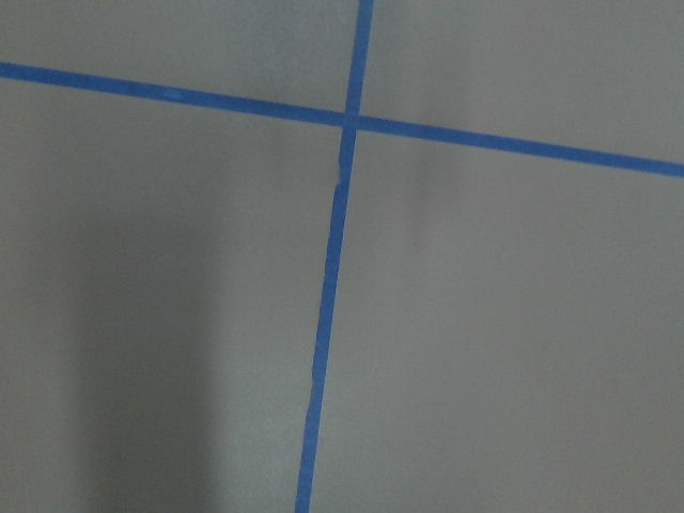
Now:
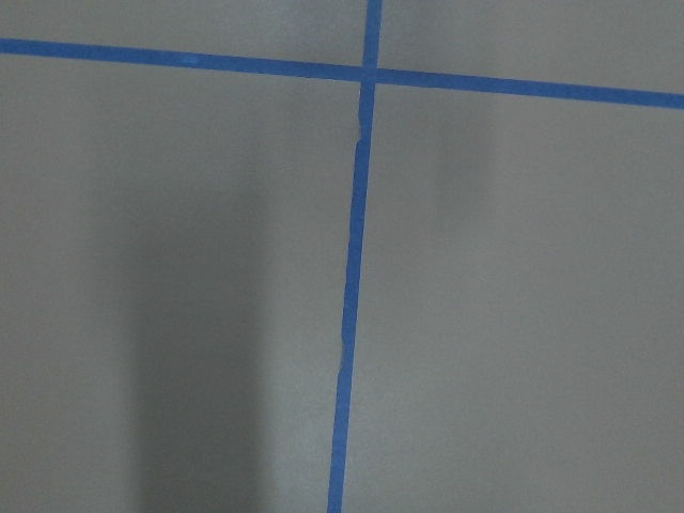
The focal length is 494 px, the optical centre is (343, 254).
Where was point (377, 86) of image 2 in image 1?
[358, 132]
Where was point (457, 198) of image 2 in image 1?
[430, 244]
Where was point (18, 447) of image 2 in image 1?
out of view
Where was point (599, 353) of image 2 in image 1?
[555, 396]
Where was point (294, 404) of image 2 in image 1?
[262, 442]
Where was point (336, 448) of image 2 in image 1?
[302, 486]
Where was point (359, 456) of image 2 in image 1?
[325, 495]
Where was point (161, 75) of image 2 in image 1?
[142, 107]
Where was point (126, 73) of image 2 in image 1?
[105, 103]
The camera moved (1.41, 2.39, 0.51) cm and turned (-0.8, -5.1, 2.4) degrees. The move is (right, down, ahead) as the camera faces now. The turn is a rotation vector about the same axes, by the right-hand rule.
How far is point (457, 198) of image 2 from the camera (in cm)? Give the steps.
In image 1: (430, 244)
Lens distortion: small
Corrected for the turn = (430, 244) rotated by (0.8, 5.1, -2.4) degrees = (476, 232)
Shift in y = 232 - 198 = 34 px
Pixels from centre = 232 - 254 = -22 px
Depth = (focal length · move down - pixels from centre · move ahead) / shift = (494 · 2.39 - (-22) · 0.51) / 34 = (1180.66 - (-11.22)) / 34 = 1191.88 / 34 = 35.1 cm
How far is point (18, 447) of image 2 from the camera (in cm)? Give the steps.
In image 1: out of view, so can't triangulate
Depth ≈ 34.1 cm
